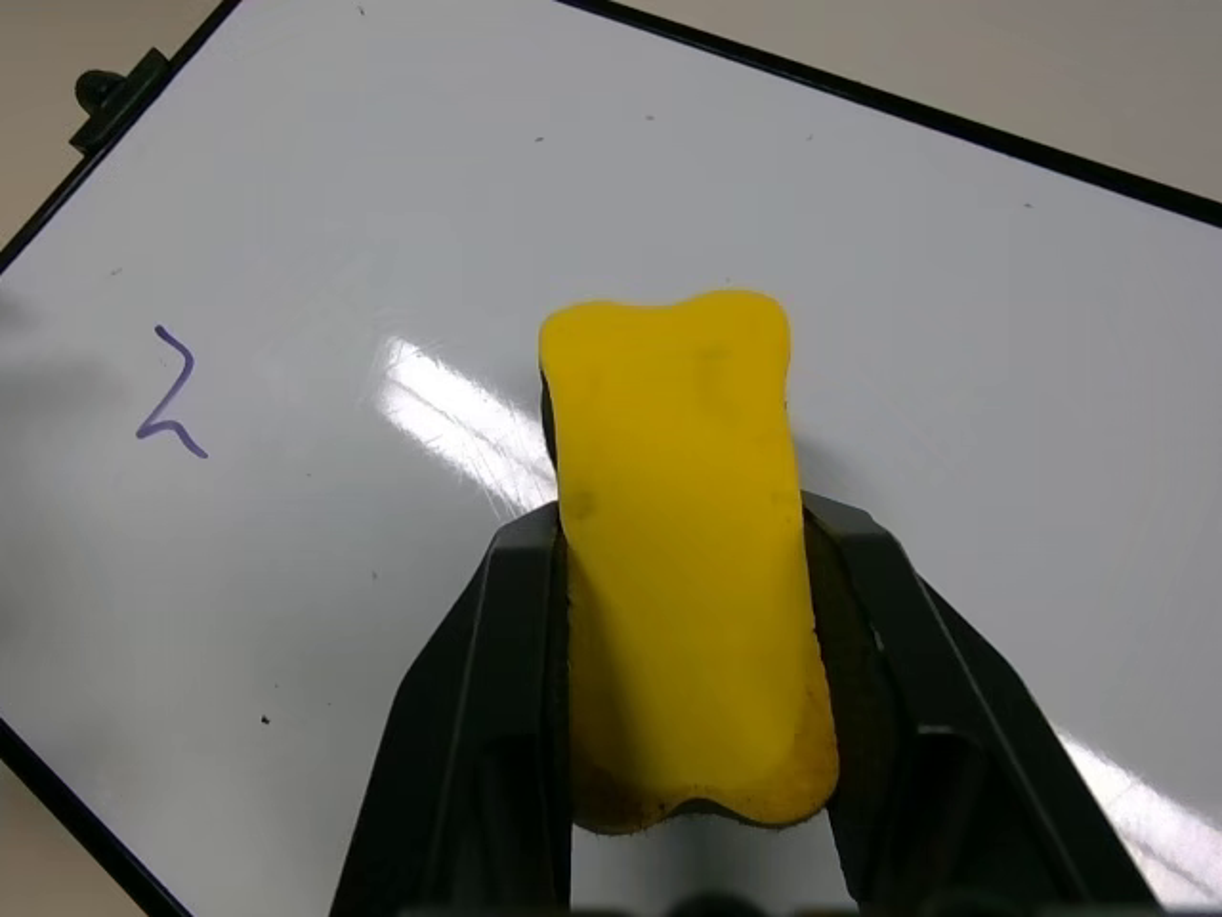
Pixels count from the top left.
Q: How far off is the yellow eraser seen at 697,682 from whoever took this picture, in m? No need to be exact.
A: 0.08 metres
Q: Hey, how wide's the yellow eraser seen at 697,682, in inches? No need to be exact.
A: 1 inch
